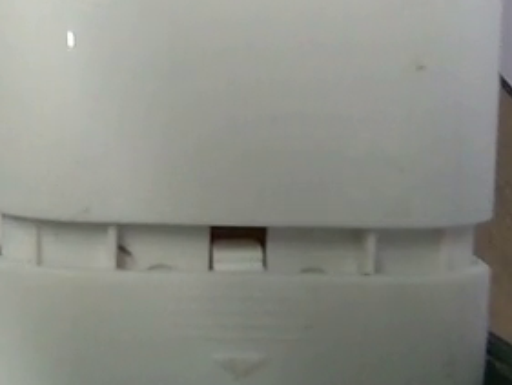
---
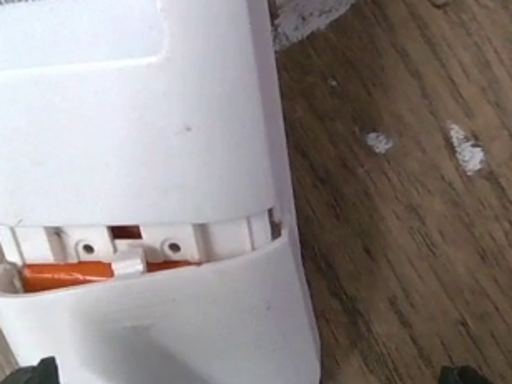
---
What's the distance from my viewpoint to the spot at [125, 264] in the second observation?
about 10.6cm
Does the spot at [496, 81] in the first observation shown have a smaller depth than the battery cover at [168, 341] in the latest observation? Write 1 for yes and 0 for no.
1
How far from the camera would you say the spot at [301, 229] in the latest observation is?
about 12.9cm
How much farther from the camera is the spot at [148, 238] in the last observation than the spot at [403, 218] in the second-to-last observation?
3.1cm
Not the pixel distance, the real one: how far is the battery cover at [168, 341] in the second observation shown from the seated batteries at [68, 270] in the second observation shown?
about 2.1cm
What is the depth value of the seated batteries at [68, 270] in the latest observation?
about 11.0cm
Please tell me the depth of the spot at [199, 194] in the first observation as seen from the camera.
about 7.1cm
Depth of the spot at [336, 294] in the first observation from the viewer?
about 7.6cm
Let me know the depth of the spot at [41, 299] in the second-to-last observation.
about 7.3cm
